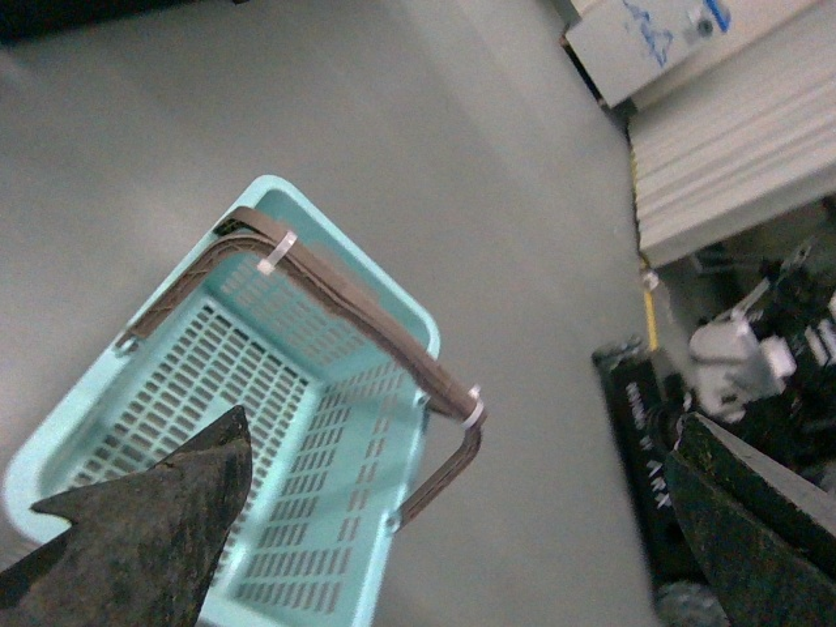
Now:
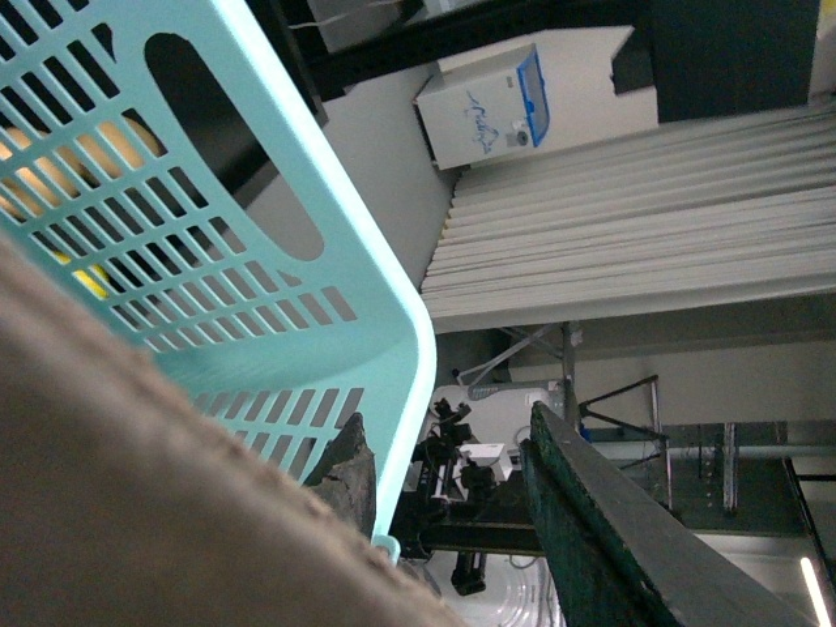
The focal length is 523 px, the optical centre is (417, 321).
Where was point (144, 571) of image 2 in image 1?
on the gripper
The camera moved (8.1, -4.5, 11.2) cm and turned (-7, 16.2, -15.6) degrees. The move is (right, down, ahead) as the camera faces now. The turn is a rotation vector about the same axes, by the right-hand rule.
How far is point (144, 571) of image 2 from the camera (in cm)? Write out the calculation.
Same point in image 1: it moves with the camera, so can't triangulate
Depth by eye: about 5.8 cm
